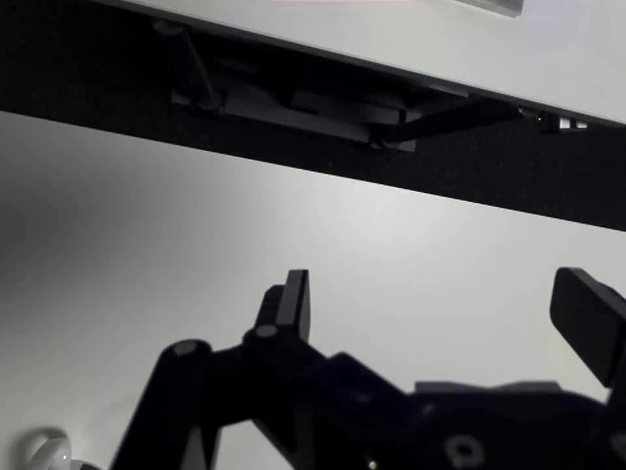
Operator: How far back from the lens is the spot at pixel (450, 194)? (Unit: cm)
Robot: Approx. 126.7 centimeters
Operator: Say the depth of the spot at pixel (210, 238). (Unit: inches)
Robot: Approx. 17.6 inches
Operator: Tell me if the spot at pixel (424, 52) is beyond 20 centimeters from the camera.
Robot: Yes
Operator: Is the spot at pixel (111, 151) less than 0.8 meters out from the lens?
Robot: Yes
